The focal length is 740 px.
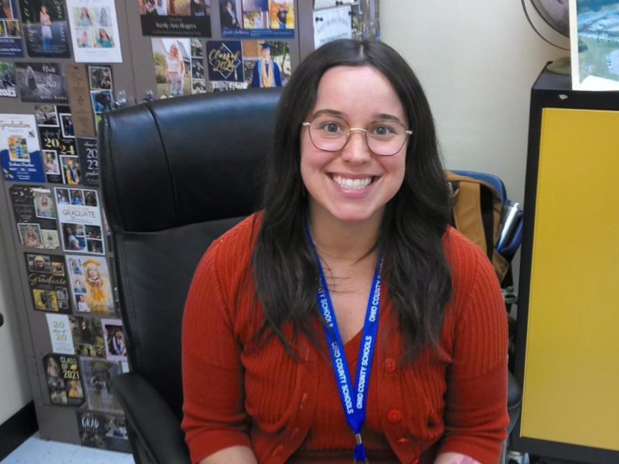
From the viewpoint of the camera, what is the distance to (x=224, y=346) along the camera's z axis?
1239 millimetres

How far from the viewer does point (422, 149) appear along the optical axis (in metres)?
1.22

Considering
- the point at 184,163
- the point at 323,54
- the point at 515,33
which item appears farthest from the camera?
the point at 515,33

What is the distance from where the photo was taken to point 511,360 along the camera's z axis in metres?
2.16

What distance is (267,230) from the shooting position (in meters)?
1.25

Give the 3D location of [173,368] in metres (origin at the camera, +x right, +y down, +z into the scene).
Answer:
(-0.27, 0.27, 1.48)

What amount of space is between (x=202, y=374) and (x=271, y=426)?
145 mm

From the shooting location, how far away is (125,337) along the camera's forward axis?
1475 millimetres

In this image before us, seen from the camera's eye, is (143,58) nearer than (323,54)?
No

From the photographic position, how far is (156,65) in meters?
2.10

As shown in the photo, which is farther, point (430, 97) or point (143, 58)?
point (430, 97)

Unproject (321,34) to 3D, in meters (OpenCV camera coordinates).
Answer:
(0.03, -0.52, 1.98)

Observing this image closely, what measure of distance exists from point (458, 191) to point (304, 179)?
1.05 meters

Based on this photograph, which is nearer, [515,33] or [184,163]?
[184,163]

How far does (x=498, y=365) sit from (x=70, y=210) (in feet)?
4.95

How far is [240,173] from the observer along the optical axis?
1.52 m

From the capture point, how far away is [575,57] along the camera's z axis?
1.88 metres

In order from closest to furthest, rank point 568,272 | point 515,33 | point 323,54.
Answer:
point 323,54, point 568,272, point 515,33

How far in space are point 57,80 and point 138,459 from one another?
1270mm

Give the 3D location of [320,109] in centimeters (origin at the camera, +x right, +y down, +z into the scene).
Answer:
(2, -19, 117)

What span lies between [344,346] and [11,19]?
154 cm

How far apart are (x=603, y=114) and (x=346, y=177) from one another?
99 cm

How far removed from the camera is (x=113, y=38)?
6.91 ft
